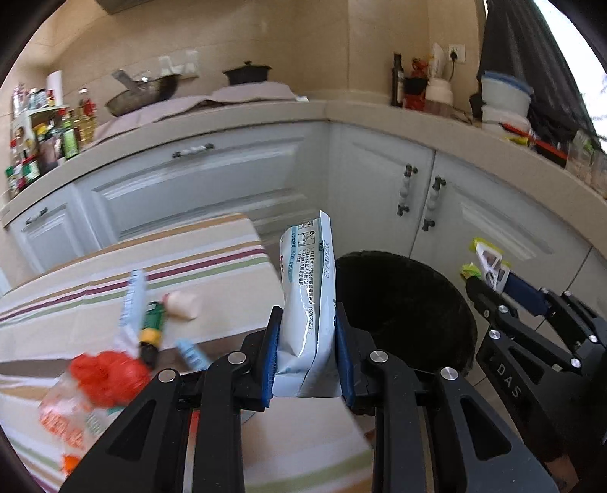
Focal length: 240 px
Point (190, 144) is less than 40 cm from camera, true? Return a boolean.
false
Let me check the distance from point (297, 380) to point (127, 366). In centimeters, please. Number only.
14.4
Give the 3D distance separating point (499, 170) and point (373, 376). In centimeters, please. Number only.
35.7
